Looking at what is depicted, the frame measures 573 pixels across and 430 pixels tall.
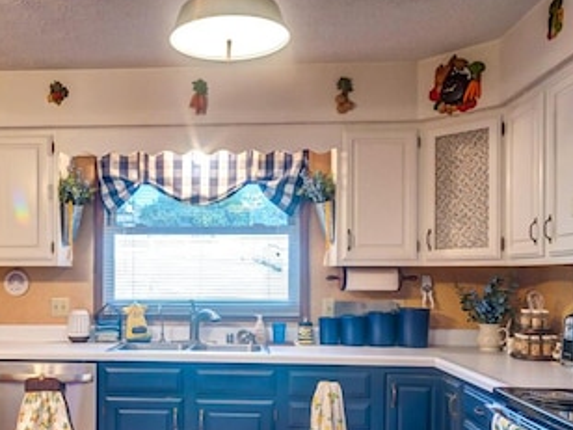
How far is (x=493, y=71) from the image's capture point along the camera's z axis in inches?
131

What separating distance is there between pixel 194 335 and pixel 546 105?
2.04 meters

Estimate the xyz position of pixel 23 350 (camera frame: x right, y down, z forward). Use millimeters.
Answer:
(-1344, 691, 2972)

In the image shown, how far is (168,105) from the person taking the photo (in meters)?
3.49

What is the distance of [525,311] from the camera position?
10.4ft

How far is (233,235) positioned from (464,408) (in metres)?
1.60

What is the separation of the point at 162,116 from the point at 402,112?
1.31 m

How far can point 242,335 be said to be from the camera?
3515 mm

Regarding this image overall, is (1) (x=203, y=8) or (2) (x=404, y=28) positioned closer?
(1) (x=203, y=8)

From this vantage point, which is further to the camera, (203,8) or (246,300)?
(246,300)

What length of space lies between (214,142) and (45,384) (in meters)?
1.61

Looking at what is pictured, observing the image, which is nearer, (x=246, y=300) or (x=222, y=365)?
(x=222, y=365)

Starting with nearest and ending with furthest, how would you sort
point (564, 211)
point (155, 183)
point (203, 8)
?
1. point (203, 8)
2. point (564, 211)
3. point (155, 183)

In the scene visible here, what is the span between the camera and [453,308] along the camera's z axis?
372 cm

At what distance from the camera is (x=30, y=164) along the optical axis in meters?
3.38

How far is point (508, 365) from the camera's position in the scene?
2864mm

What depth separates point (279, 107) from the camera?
3545 mm

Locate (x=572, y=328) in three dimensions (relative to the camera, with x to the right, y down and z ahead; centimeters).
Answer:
(122, 50, 289)

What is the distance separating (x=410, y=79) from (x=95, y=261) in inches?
80.8

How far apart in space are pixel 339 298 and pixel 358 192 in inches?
25.0

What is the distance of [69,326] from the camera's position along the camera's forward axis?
11.2 ft

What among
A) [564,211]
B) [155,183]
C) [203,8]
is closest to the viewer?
[203,8]

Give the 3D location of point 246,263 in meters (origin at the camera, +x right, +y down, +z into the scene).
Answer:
(-0.25, 0.29, 3.70)
